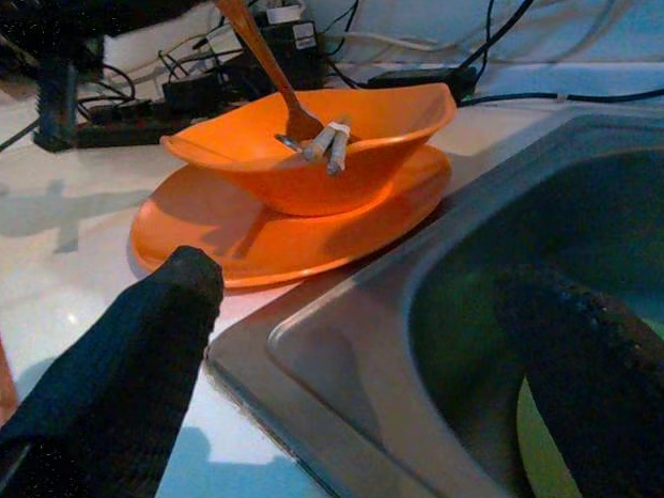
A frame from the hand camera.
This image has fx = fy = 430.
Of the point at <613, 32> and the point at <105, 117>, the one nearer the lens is the point at <613, 32>.
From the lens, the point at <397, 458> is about 5.5 inches away.
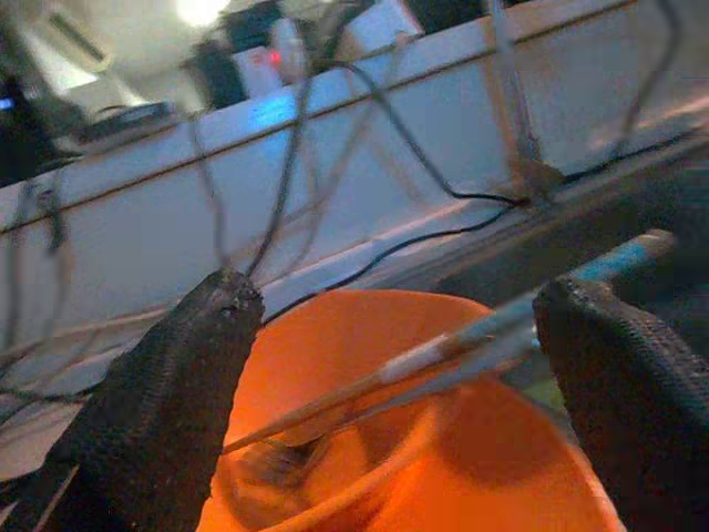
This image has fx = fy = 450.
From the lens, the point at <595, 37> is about 22.5 inches away.
